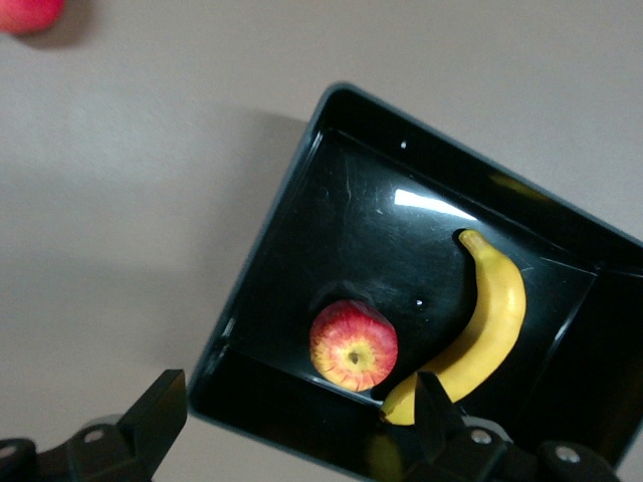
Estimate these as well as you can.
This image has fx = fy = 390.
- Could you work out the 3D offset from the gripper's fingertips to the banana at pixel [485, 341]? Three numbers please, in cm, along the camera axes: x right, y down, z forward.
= (14.9, 2.1, 17.1)
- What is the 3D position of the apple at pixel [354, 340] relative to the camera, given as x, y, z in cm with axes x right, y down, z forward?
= (2.3, 7.4, 30.0)
